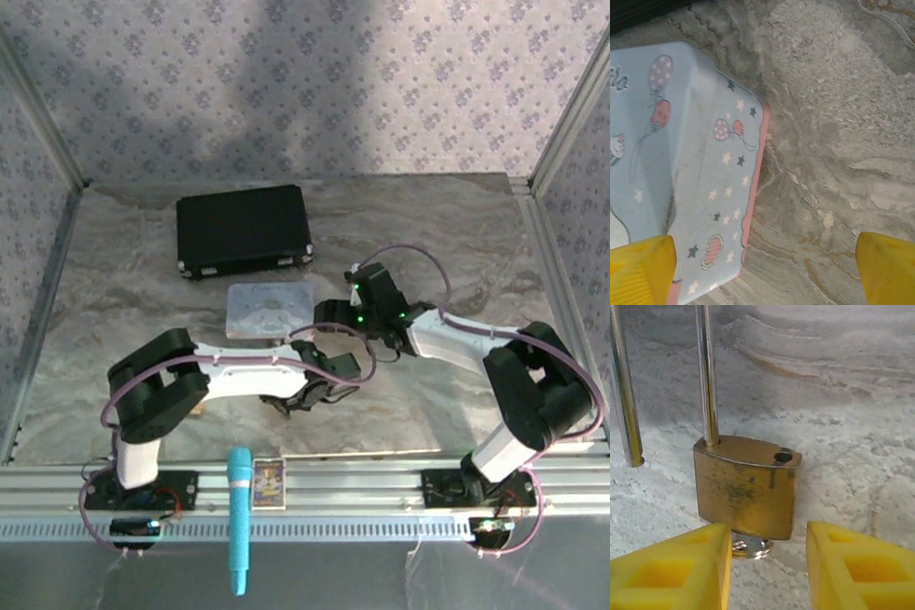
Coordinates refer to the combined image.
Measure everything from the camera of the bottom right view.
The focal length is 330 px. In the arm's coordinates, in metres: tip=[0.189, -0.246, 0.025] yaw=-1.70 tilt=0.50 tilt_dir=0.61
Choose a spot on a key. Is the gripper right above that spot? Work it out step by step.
Key: pixel (751, 548)
Spot straight below the gripper: (767, 540)
Error right in the image ≈ -0.007 m
Error up in the image ≈ -0.006 m
Image right, in the arm's axes = (cos(yaw), sin(yaw)) = (cos(-1.70), sin(-1.70)) = (-0.129, -0.992)
Image up, in the arm's axes = (-sin(yaw), cos(yaw)) = (0.992, -0.129)
Move = error right * image right + error up * image up = -0.007 * (-0.129, -0.992) + (-0.006) * (0.992, -0.129) = (-0.005, 0.008) m
Goal = tip + move = (0.189, -0.246) + (-0.005, 0.008) = (0.184, -0.238) m
Distance to move = sqrt((-0.005)^2 + 0.008^2) = 0.009 m
Lined up (within 0.02 m)? 0.009 < 0.02, so yes
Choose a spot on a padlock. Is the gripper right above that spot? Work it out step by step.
Padlock: pixel (747, 488)
Spot straight below the gripper: (767, 540)
Error right in the image ≈ -0.002 m
Error up in the image ≈ 0.017 m
Image right, in the arm's axes = (cos(yaw), sin(yaw)) = (cos(-1.70), sin(-1.70)) = (-0.129, -0.992)
Image up, in the arm's axes = (-sin(yaw), cos(yaw)) = (0.992, -0.129)
Move = error right * image right + error up * image up = -0.002 * (-0.129, -0.992) + 0.017 * (0.992, -0.129) = (0.017, 0.000) m
Goal = tip + move = (0.189, -0.246) + (0.017, 0.000) = (0.206, -0.246) m
Distance to move = sqrt(0.017^2 + 0.000^2) = 0.017 m
Lined up (within 0.02 m)? 0.017 < 0.02, so yes
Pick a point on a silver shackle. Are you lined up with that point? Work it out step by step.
Silver shackle: pixel (617, 343)
Spot straight below the gripper: (767, 540)
Error right in the image ≈ -0.020 m
Error up in the image ≈ 0.053 m
Image right, in the arm's axes = (cos(yaw), sin(yaw)) = (cos(-1.70), sin(-1.70)) = (-0.129, -0.992)
Image up, in the arm's axes = (-sin(yaw), cos(yaw)) = (0.992, -0.129)
Move = error right * image right + error up * image up = -0.020 * (-0.129, -0.992) + 0.053 * (0.992, -0.129) = (0.055, 0.013) m
Goal = tip + move = (0.189, -0.246) + (0.055, 0.013) = (0.244, -0.233) m
Distance to move = sqrt(0.055^2 + 0.013^2) = 0.057 m
Lined up (within 0.02 m)? 0.057 >= 0.02, so no
